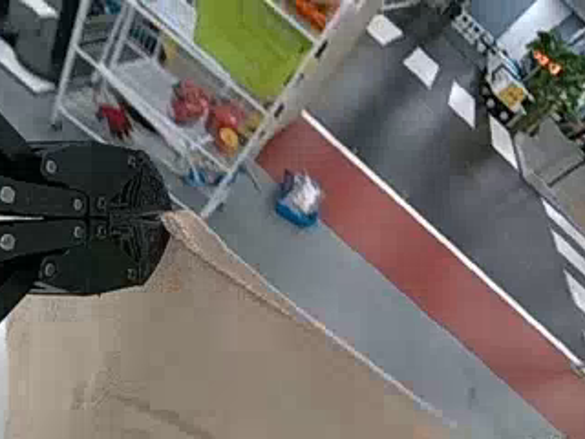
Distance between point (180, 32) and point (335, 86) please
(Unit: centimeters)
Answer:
249 centimetres
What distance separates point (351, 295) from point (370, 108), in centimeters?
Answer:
240 centimetres
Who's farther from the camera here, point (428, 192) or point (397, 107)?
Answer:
point (397, 107)
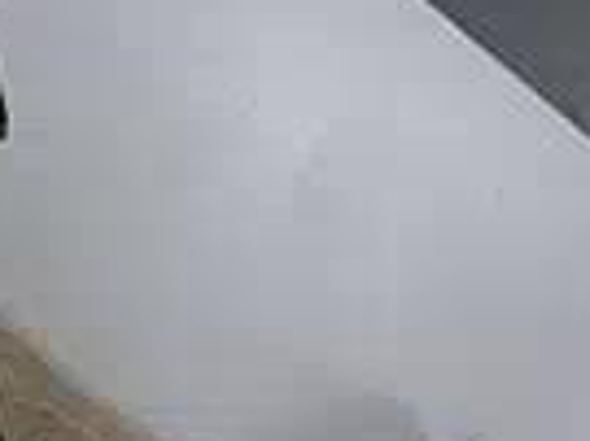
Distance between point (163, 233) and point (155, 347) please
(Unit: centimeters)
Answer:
4 centimetres
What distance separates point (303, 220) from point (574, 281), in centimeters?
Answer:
14 centimetres
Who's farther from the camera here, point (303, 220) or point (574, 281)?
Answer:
point (574, 281)
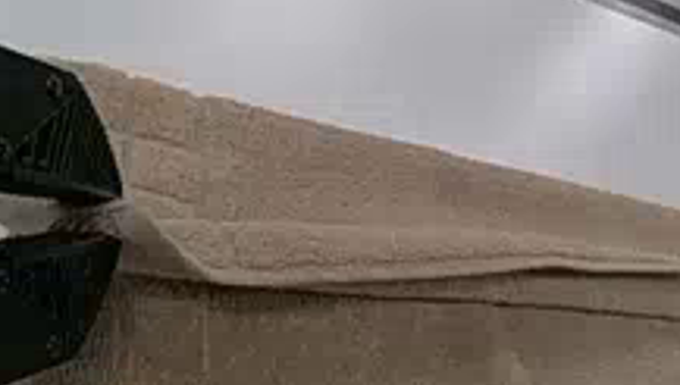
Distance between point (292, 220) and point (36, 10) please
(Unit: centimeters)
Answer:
17 centimetres
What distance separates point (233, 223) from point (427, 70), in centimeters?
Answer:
26 centimetres
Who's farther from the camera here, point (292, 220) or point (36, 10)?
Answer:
point (36, 10)
